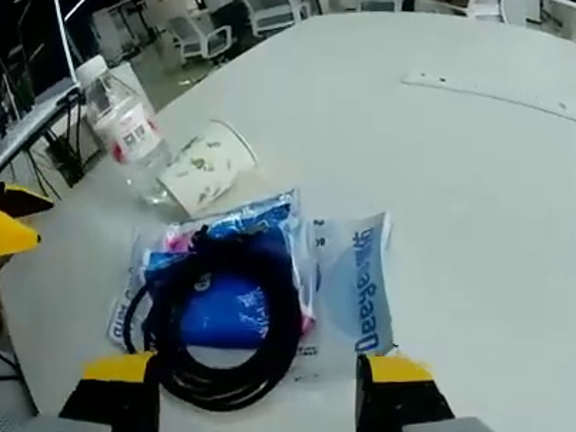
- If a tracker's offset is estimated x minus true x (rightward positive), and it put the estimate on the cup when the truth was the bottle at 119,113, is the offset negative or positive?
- Positive
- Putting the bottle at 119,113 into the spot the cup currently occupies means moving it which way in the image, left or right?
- Right
